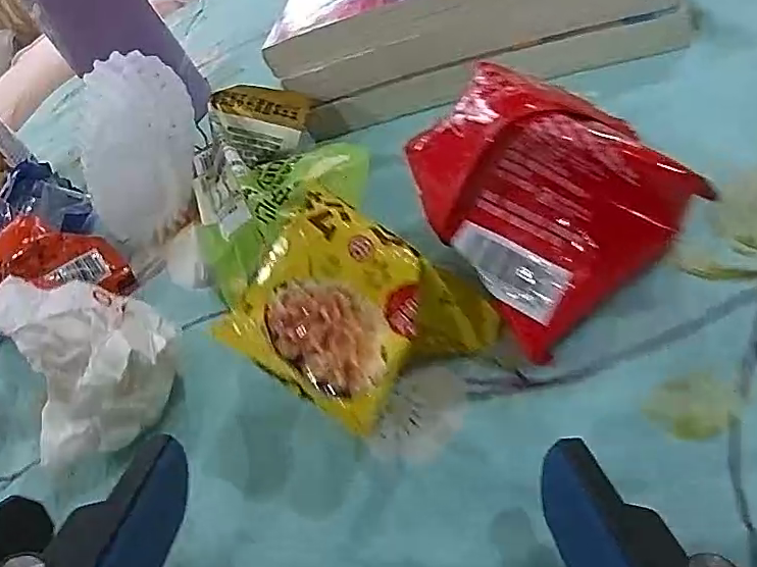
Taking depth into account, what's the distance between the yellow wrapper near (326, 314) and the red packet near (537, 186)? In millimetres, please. 60 mm
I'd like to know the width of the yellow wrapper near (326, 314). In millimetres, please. 42 mm
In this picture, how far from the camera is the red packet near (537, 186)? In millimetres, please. 148 mm
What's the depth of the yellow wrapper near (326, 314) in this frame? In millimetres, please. 146 mm
